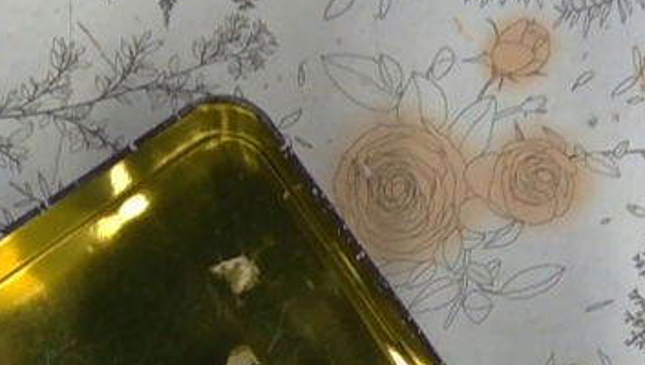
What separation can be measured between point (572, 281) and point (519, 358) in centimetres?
2.9

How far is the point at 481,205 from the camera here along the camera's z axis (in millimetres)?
237

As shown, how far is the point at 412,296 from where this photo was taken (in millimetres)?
232

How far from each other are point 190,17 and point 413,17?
65mm

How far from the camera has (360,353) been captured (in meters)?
0.22

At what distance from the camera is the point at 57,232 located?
8.57 inches

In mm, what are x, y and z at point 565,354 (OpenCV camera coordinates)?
(74, 53, 234)

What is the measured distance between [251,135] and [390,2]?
2.33 inches

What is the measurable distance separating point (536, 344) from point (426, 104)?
0.08m

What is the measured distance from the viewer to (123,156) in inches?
6.92

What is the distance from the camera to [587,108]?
24.4 centimetres

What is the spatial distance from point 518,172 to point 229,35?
9.4 cm

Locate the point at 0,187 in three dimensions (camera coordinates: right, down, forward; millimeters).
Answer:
(-90, 2, 227)

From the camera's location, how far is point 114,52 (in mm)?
234

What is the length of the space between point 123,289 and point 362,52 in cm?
9.8

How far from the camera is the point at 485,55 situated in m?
0.24

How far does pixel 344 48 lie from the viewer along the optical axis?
240mm

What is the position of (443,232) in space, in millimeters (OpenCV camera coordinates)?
(36, 15, 235)
